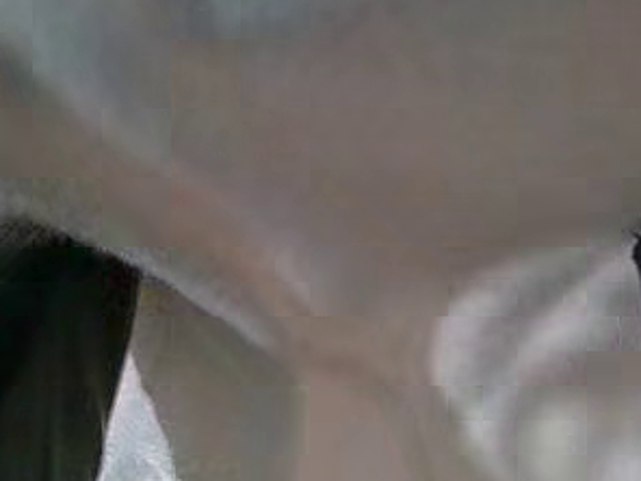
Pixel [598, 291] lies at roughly 0.11 meters from the camera.
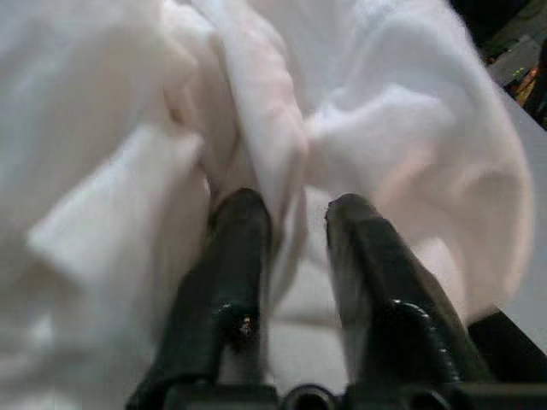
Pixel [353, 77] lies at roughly 0.11 meters from the camera.
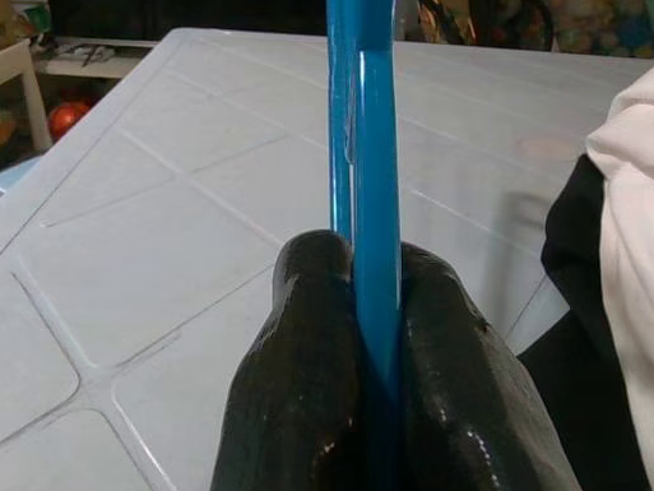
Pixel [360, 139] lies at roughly 0.08 meters from the camera.
